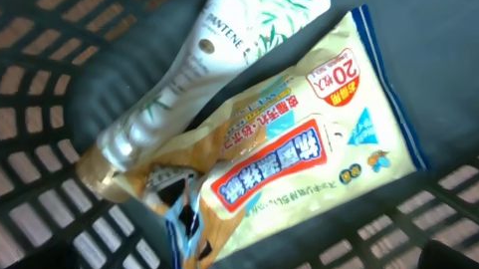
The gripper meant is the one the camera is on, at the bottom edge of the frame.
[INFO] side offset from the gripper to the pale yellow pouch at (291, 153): right: 3.6 cm
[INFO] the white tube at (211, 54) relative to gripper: left: 2.0 cm, then up: 3.2 cm, then forward: 14.6 cm
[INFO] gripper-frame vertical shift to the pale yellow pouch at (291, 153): down: 3.9 cm
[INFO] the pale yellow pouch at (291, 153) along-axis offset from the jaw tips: 14.0 cm
